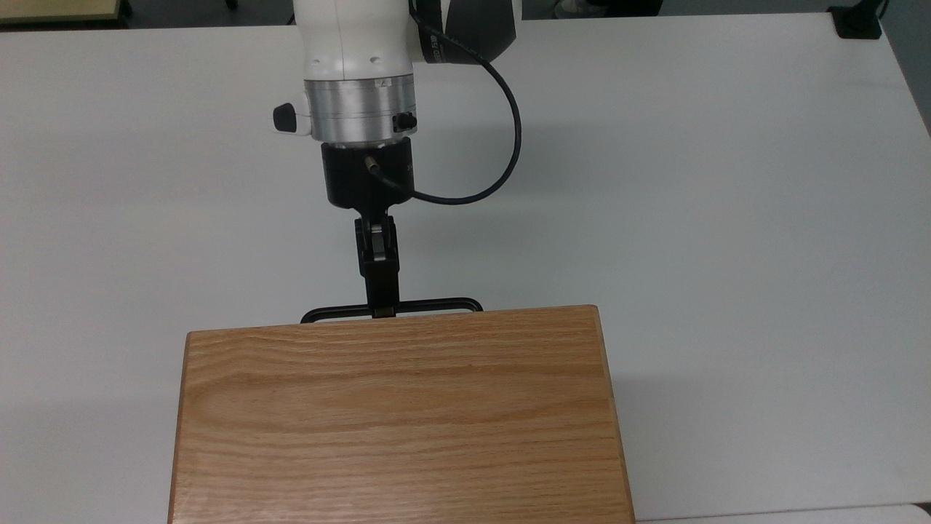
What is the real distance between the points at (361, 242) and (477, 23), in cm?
20.9
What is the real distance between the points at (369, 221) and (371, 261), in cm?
3.6
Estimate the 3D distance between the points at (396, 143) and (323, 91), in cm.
8.3
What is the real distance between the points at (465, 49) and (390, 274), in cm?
20.8
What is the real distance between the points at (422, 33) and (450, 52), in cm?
3.1
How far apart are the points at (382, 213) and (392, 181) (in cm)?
2.7
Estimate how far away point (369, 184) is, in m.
0.519
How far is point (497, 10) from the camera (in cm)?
54.3
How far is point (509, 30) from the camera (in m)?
0.564
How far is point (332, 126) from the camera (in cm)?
50.2
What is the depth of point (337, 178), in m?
0.523
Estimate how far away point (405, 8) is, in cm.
50.1
